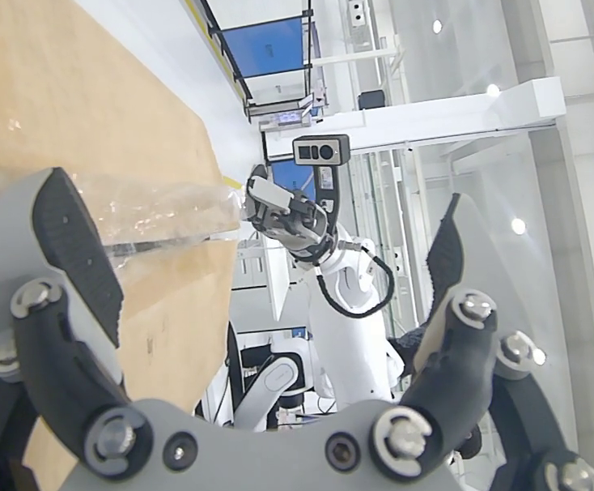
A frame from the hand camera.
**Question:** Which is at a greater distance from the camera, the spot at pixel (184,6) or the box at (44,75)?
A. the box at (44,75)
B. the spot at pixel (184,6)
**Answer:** B.

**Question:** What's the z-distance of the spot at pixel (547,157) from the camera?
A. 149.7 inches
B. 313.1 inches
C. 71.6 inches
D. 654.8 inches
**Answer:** B.

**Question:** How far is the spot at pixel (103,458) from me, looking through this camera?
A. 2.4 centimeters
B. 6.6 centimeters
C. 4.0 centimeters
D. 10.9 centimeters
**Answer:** B.

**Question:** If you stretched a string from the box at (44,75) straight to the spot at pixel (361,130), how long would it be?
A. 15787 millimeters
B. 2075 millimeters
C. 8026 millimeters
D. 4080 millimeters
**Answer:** C.

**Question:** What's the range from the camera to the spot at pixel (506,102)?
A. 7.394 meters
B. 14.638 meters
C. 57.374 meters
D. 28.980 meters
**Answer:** A.

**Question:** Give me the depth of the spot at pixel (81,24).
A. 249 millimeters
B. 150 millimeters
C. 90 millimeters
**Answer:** B.

